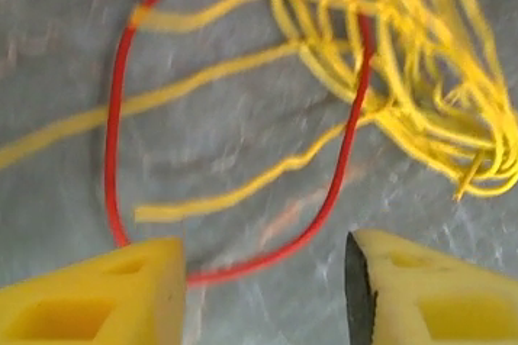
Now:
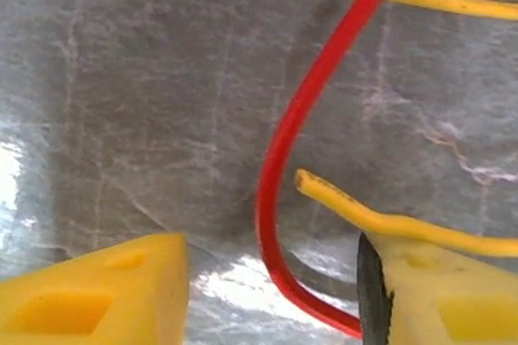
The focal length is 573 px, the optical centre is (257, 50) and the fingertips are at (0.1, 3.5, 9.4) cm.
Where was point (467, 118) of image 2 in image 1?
[195, 143]
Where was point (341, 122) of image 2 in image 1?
[135, 178]
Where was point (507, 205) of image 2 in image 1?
[239, 172]
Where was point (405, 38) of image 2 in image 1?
[143, 121]
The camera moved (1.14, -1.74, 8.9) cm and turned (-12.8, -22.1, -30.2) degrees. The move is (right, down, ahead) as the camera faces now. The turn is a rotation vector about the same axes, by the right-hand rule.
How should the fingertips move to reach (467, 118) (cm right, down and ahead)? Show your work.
Match in image 1: (195, 143)
Lens distortion: small
With the camera's turn undone = (195, 143) rotated by (12.8, 22.1, 30.2) degrees = (405, 33)
Parallax in y = 33 - 118 = -85 px
Pixels from centre = 33 - 50 = -17 px
Depth = (focal length · move down - pixels from centre · move ahead) / parallax = (573 · (-1.74) - (-17) · 8.9) / (-85) = (-997.02 - (-151.3)) / (-85) = -845.72 / (-85) = 9.9 cm
Right of the camera = (x - centre x) · depth / focal length = (467 - 257) · 9.9 / 573 = 3.6 cm
Down from the camera = (y - centre y) · depth / focal length = (118 - 50) · 9.9 / 573 = 1.2 cm
Offset = (right, down, depth) - fingertips = (3.6, 1.2, 9.9) - (0.1, 3.5, 9.4) = (3.5, -2.3, 0.5) cm
Between the fingers? no
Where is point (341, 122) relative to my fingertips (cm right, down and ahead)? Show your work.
Match in image 1: (135, 178)
Lens distortion: small
With the camera's turn undone = (135, 178) rotated by (12.8, 22.1, 30.2) degrees = (336, 32)
Parallax in y = 32 - 122 = -90 px
Pixels from centre = 32 - 50 = -18 px
Depth = (focal length · move down - pixels from centre · move ahead) / parallax = (573 · (-1.74) - (-18) · 8.9) / (-90) = (-997.02 - (-160.2)) / (-90) = -836.82 / (-90) = 9.3 cm
Right of the camera = (x - centre x) · depth / focal length = (341 - 257) · 9.3 / 573 = 1.4 cm
Down from the camera = (y - centre y) · depth / focal length = (122 - 50) · 9.3 / 573 = 1.2 cm
Offset = (right, down, depth) - fingertips = (1.4, 1.2, 9.3) - (0.1, 3.5, 9.4) = (1.3, -2.3, -0.1) cm
Between the fingers? no
